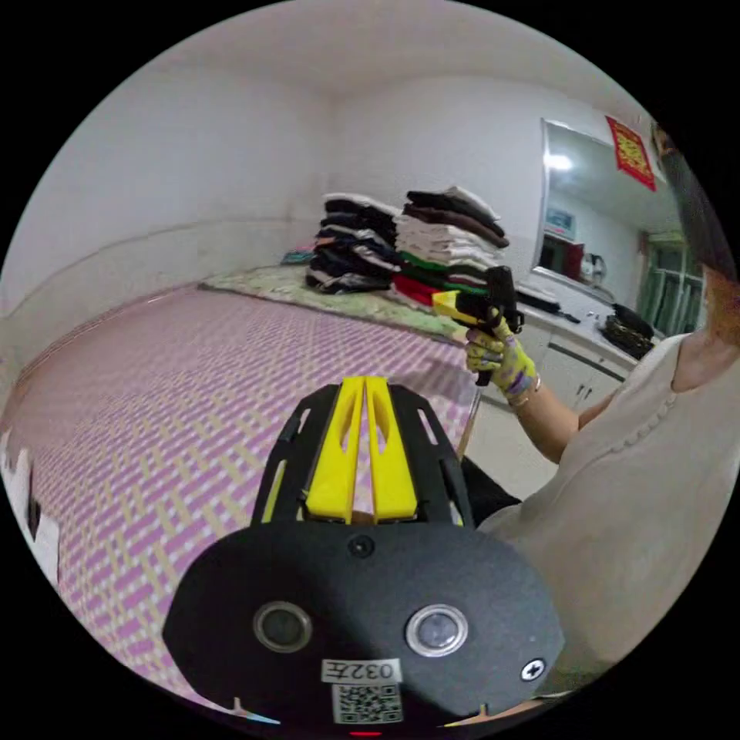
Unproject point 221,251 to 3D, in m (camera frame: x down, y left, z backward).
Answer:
(-1.076, 1.285, -1.408)

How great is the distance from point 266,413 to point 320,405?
1.014 feet

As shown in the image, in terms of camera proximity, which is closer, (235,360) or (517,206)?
(235,360)

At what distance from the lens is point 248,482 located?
0.244 metres

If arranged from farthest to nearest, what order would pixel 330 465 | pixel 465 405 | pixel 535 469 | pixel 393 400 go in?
pixel 535 469 > pixel 465 405 > pixel 393 400 > pixel 330 465

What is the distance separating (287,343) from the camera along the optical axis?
0.598m

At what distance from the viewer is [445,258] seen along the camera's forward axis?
63.1cm

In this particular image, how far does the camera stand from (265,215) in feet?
5.005

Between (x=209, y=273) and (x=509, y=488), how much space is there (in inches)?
105.41

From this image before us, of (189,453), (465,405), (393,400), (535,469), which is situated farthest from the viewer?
(535,469)

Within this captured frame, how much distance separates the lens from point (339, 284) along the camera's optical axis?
913 millimetres

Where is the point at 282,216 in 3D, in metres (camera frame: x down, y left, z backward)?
(-1.553, 0.861, -1.649)

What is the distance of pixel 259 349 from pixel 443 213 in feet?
2.349

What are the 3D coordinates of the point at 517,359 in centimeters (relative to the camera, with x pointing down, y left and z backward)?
(-3.2, -26.2, -33.9)

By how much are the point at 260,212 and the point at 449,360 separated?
2.096 meters

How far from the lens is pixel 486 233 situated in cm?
63.8

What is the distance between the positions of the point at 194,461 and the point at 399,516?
349mm

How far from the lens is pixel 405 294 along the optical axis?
2.573 ft

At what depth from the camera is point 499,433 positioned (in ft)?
4.339

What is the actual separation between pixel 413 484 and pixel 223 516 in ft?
0.890

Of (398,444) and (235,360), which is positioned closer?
(398,444)

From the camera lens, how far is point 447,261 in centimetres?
63.3

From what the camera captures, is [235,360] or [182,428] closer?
[182,428]
